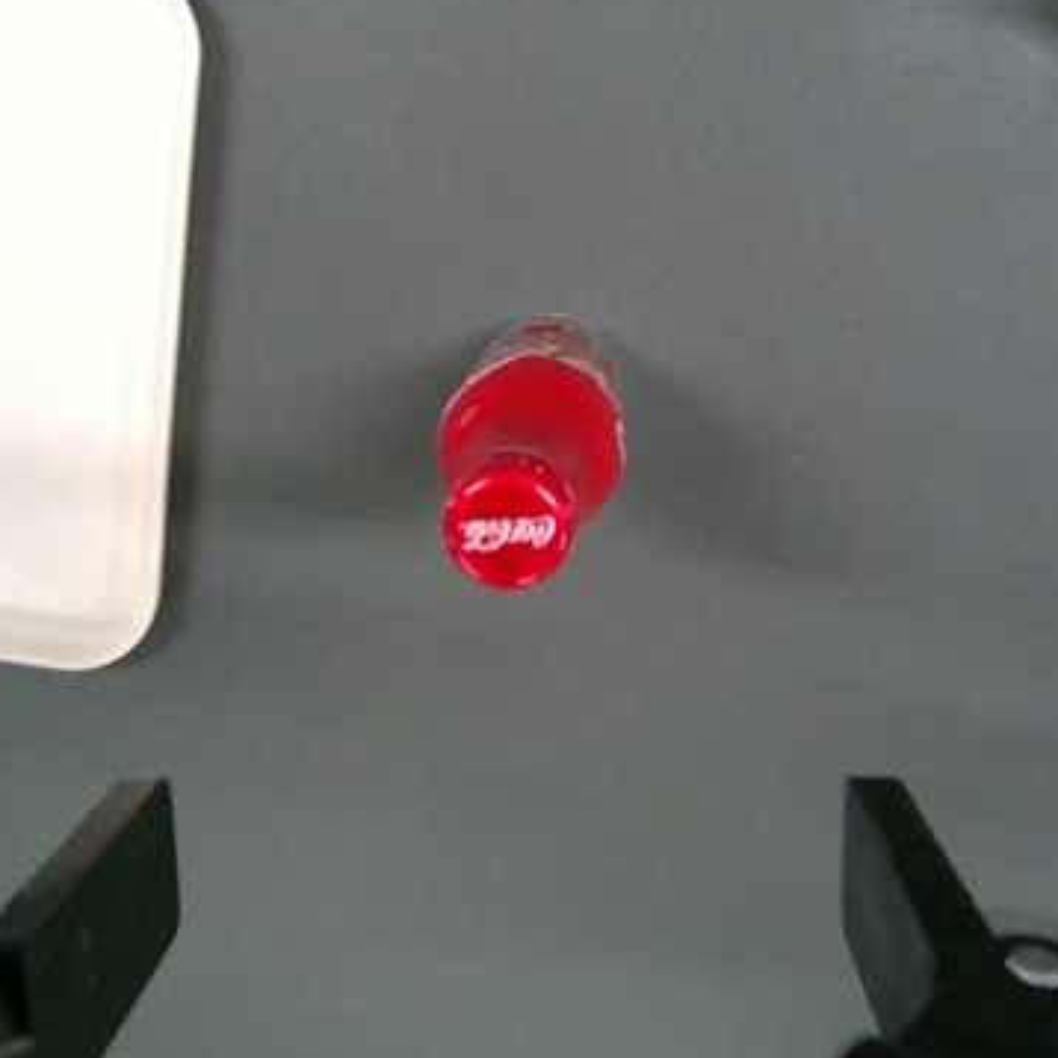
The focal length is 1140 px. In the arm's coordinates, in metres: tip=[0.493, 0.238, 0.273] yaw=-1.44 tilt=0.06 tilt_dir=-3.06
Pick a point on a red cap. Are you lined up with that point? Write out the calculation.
Red cap: at (509, 530)
Spot straight below the gripper: (528, 571)
Offset right in the image: about -0.004 m
Offset up in the image: about 0.009 m
Image right, in the arm's axes = (cos(yaw), sin(yaw)) = (cos(-1.44), sin(-1.44)) = (0.130, -0.991)
Image up, in the arm's axes = (-sin(yaw), cos(yaw)) = (0.991, 0.130)
Move = offset right * image right + offset up * image up = -0.004 * (0.130, -0.991) + 0.009 * (0.991, 0.130) = (0.008, 0.005) m
New position = tip + move = (0.493, 0.238) + (0.008, 0.005) = (0.501, 0.243) m
Distance to move = sqrt(0.008^2 + 0.005^2) = 0.009 m
Lined up (within 0.02 m)? 0.009 < 0.02, so yes
